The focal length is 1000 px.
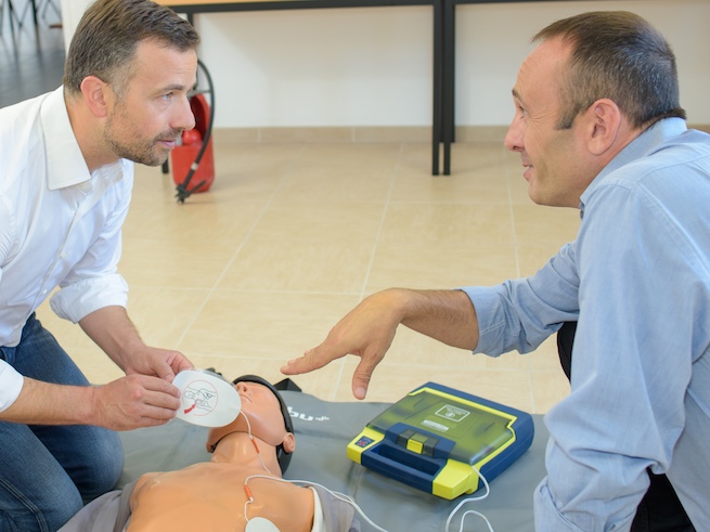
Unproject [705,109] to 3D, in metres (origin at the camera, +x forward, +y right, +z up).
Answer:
(4.75, 1.61, 0.72)

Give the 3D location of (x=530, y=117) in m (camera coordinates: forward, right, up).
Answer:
(1.44, 0.25, 0.21)

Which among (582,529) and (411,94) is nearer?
(582,529)

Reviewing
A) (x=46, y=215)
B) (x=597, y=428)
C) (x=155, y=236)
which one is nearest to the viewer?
(x=597, y=428)

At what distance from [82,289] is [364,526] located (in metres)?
0.72

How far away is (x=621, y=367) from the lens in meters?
1.20

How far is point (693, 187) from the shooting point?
1233mm

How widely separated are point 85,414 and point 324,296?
1.47 m

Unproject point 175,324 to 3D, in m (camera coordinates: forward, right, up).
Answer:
(2.85, -0.52, -0.17)

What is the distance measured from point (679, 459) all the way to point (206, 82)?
13.4 feet

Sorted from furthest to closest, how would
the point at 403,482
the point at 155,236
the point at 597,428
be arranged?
the point at 155,236, the point at 403,482, the point at 597,428

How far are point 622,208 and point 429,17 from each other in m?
3.66

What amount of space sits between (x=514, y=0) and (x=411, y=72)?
28.9 inches

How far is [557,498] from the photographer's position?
1.25 meters

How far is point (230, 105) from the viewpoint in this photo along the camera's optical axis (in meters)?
5.03

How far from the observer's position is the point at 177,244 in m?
3.54

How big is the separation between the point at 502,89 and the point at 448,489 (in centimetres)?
321

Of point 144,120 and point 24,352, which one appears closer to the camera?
point 144,120

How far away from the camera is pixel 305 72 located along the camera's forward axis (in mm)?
4917

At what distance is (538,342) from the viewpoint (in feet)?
5.86

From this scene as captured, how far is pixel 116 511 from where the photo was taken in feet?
5.88

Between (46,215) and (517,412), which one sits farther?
(517,412)

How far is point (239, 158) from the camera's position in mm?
4753
